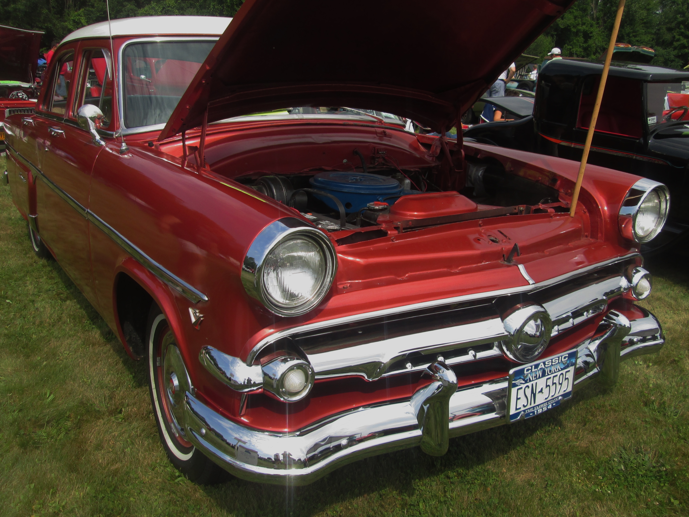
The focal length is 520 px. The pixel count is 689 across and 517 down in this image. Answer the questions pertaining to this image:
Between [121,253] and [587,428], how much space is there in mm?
2054

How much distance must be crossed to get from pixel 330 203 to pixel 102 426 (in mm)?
1337

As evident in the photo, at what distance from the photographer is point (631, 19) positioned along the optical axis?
29838mm

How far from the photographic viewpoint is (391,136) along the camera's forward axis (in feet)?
10.6

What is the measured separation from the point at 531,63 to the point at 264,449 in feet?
87.5

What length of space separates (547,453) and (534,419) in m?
0.21

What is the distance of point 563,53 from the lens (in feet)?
91.7

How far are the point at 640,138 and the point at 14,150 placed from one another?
470 cm

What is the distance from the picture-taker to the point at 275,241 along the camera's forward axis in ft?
4.32

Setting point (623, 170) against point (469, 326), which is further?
point (623, 170)

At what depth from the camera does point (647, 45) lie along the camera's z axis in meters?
28.5

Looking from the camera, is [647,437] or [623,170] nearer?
[647,437]

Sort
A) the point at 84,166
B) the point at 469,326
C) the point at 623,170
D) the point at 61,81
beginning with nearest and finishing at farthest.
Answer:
the point at 469,326
the point at 84,166
the point at 61,81
the point at 623,170

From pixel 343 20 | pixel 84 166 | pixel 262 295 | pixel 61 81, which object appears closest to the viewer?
pixel 262 295

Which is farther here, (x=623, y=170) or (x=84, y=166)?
(x=623, y=170)

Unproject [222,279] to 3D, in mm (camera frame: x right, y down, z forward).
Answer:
(-331, 57, 1417)

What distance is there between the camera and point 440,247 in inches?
67.8

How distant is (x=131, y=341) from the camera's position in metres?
2.15

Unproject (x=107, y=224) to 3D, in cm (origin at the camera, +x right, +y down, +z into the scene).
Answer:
(-93, -13, 205)

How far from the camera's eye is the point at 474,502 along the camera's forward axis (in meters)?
1.86

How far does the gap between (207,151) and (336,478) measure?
5.06ft

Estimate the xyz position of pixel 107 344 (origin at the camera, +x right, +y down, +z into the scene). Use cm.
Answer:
(-127, 46, 281)

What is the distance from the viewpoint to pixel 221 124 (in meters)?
2.74
